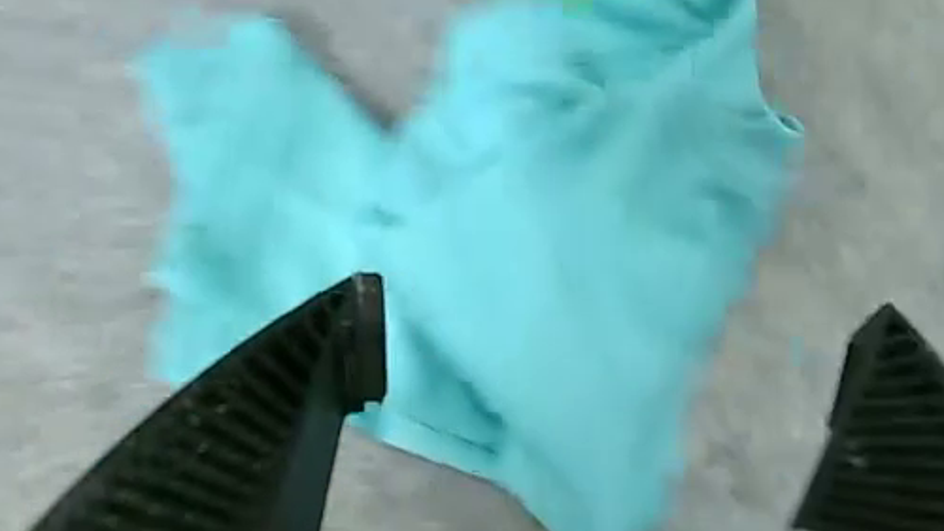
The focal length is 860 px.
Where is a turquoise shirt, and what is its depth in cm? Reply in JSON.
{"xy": [557, 189], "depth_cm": 27.0}
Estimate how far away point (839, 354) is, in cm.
31.0
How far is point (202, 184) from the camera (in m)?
0.277
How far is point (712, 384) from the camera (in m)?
0.305
